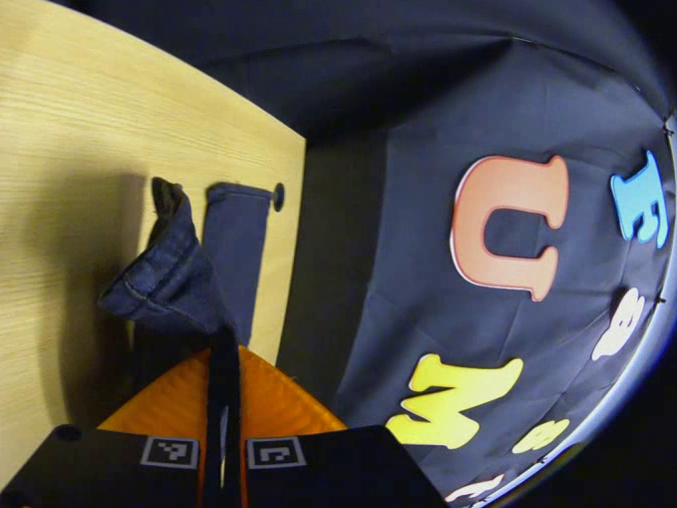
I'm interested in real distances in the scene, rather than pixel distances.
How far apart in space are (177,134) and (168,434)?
29.1 cm

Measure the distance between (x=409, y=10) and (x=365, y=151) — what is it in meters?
0.345

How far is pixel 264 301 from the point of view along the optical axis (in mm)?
588

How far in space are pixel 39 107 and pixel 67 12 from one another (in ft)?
0.293

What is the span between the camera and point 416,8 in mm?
416

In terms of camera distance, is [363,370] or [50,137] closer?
[50,137]

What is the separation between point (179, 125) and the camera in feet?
0.843

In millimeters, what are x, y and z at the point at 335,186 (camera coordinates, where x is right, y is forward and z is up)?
(-2, 642, 156)

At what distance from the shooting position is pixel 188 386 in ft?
0.332

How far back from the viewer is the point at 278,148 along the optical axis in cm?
52.0

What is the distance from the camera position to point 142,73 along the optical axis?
18.7 cm

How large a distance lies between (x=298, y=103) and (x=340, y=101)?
3.79 inches

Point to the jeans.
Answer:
(178, 280)

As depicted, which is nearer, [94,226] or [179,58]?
[94,226]

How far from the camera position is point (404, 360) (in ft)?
2.148

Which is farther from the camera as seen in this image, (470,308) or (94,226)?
(470,308)

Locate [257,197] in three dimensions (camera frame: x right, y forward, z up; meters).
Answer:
(-0.116, 0.444, 0.094)

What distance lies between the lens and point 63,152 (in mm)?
140
